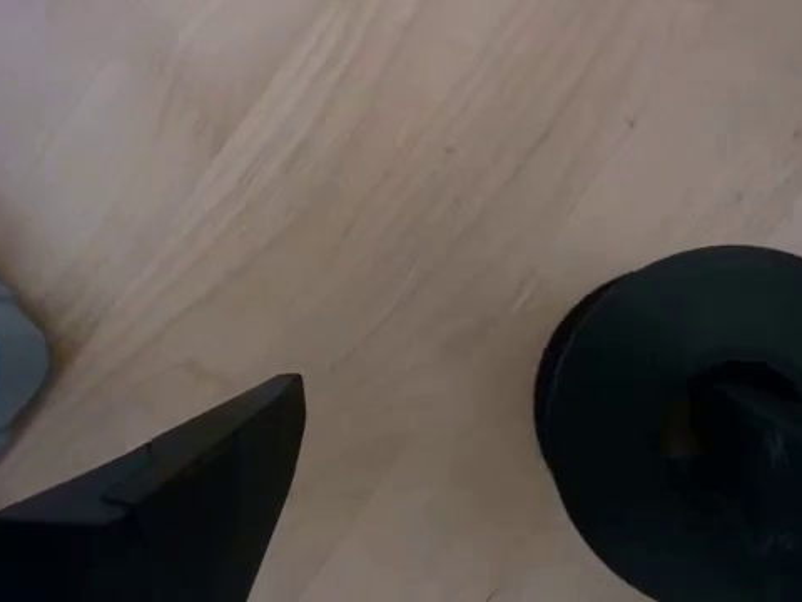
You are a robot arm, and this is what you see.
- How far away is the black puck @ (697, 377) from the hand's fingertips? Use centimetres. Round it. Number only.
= 4
